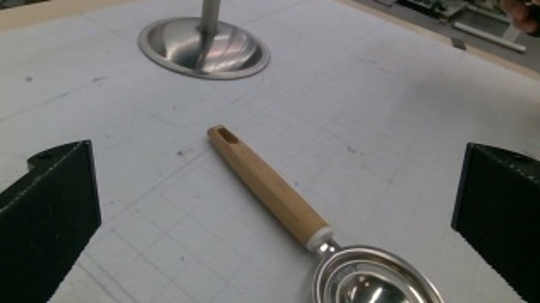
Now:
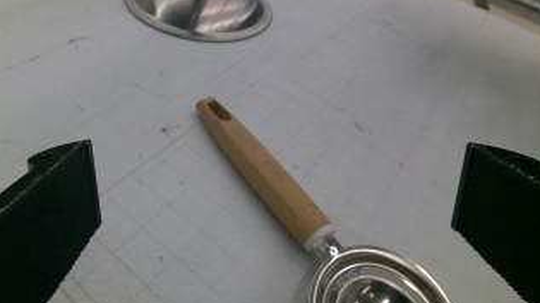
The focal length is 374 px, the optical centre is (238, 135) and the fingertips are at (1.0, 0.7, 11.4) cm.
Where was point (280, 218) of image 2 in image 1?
[284, 223]
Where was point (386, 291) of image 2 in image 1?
[380, 282]
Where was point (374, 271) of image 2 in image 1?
[369, 267]
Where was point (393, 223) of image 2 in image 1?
[385, 230]
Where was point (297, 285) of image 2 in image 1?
[302, 280]
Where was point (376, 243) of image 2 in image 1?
[370, 244]
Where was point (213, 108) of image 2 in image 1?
[222, 134]
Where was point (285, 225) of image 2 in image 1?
[289, 229]
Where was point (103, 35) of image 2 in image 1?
[123, 74]
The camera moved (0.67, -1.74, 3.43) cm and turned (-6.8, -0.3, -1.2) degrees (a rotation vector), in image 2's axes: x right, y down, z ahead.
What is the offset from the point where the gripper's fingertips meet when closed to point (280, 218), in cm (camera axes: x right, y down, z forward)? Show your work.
In image 1: (284, 223)
Lens distortion: small
Without the rotation = (284, 223) rotated by (6.8, 0.3, 1.2) degrees = (284, 178)
Disparity in y = 178 - 218 = -40 px
Pixels from centre = 178 - 135 = 43 px
Depth = (focal length * move down - pixels from centre * move ahead) / disparity = (374 * (-1.74) - 43 * 3.43) / (-40) = (-650.76 - 147.49) / (-40) = -798.25 / (-40) = 20.0 cm
Right of the camera = (x - centre x) * depth / focal length = (280 - 238) * 20.0 / 374 = 2.2 cm
Down from the camera = (y - centre y) * depth / focal length = (218 - 135) * 20.0 / 374 = 4.4 cm
From the fingertips = (right, down, depth) - fingertips = (2.2, 4.4, 20.0) - (1.0, 0.7, 11.4) = (1.2, 3.7, 8.6) cm
Is that point where the fingertips would close? no
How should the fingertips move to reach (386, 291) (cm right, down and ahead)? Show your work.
In image 1: (380, 282)
Lens distortion: small
Without the rotation = (380, 282) rotated by (6.8, 0.3, 1.2) degrees = (374, 236)
Disparity in y = 236 - 291 = -55 px
Pixels from centre = 236 - 135 = 101 px
Depth = (focal length * move down - pixels from centre * move ahead) / disparity = (374 * (-1.74) - 101 * 3.43) / (-55) = (-650.76 - 346.43) / (-55) = -997.19 / (-55) = 18.1 cm
Right of the camera ~ 7.2 cm
Down from the camera ~ 7.7 cm
From the fingertips = (right, down, depth) - fingertips = (7.2, 7.7, 18.1) - (1.0, 0.7, 11.4) = (6.2, 7.0, 6.7) cm
Is that point where the fingertips would close? no
